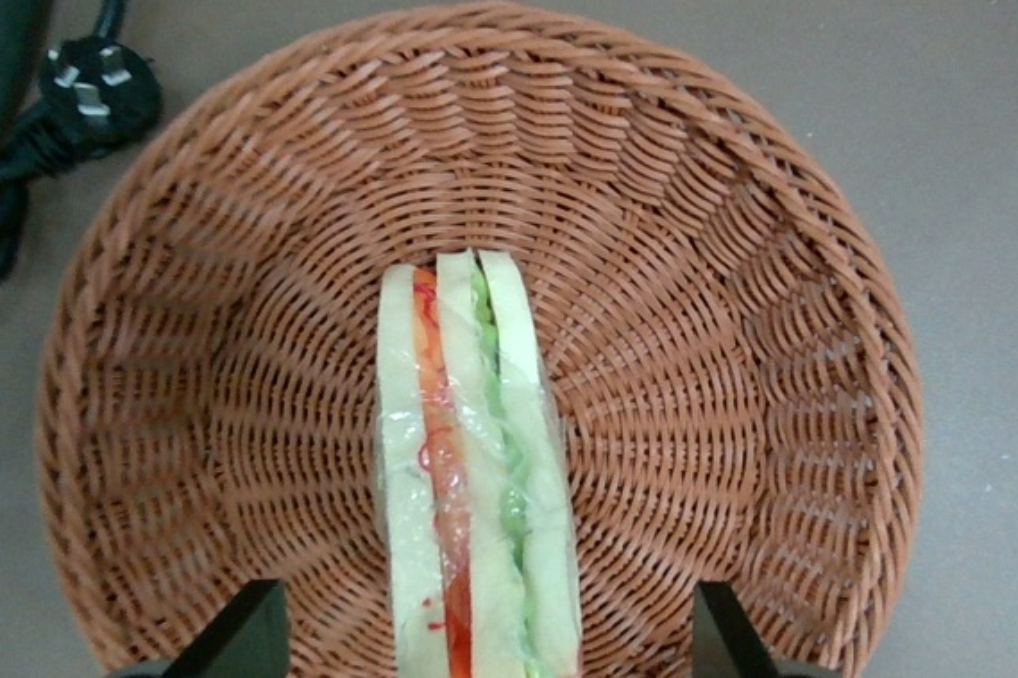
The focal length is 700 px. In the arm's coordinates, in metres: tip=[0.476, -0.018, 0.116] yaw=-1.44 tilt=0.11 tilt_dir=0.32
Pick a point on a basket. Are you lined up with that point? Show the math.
Basket: pixel (723, 330)
Where the gripper would land: (497, 589)
Offset right in the image ≈ 0.078 m
Offset up in the image ≈ 0.062 m
Image right, in the arm's axes = (cos(yaw), sin(yaw)) = (cos(-1.44), sin(-1.44)) = (0.130, -0.991)
Image up, in the arm's axes = (-sin(yaw), cos(yaw)) = (0.991, 0.130)
Move = offset right · image right + offset up · image up = 0.078 · (0.130, -0.991) + 0.062 · (0.991, 0.130) = (0.072, -0.069) m
New position = tip + move = (0.476, -0.018) + (0.072, -0.069) = (0.548, -0.087) m
Distance to move = √(0.072² + (-0.069)²) = 0.100 m
Lined up (within 0.02 m)? 0.100 ≥ 0.02, so no
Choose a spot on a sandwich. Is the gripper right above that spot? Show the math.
Sandwich: pixel (473, 467)
Where the gripper would land: (497, 589)
Offset right in the image ≈ -0.009 m
Offset up in the image ≈ 0.025 m
Image right, in the arm's axes = (cos(yaw), sin(yaw)) = (cos(-1.44), sin(-1.44)) = (0.130, -0.991)
Image up, in the arm's axes = (-sin(yaw), cos(yaw)) = (0.991, 0.130)
Move = offset right · image right + offset up · image up = -0.009 · (0.130, -0.991) + 0.025 · (0.991, 0.130) = (0.024, 0.012) m
New position = tip + move = (0.476, -0.018) + (0.024, 0.012) = (0.500, -0.006) m
Distance to move = √(0.024² + 0.012²) = 0.027 m
Lined up (within 0.02 m)? 0.027 ≥ 0.02, so no
